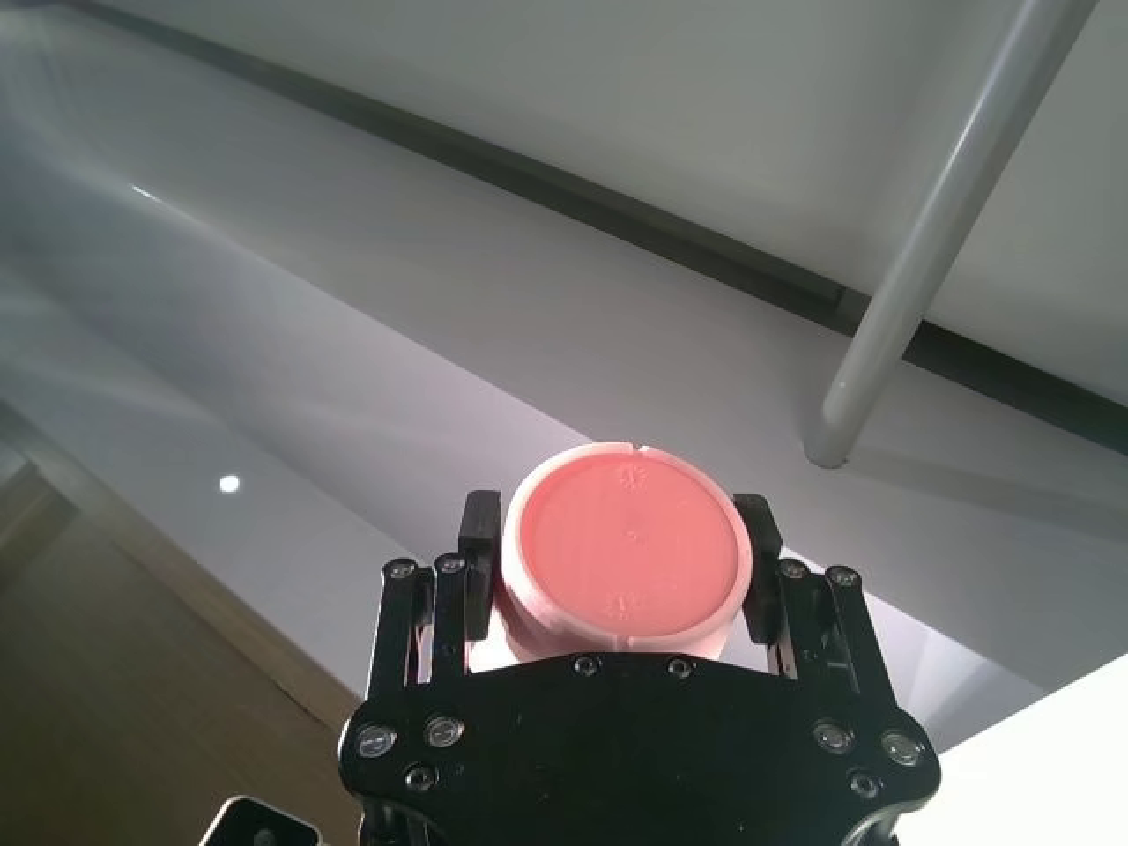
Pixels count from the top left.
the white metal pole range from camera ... 45.9 centimetres.
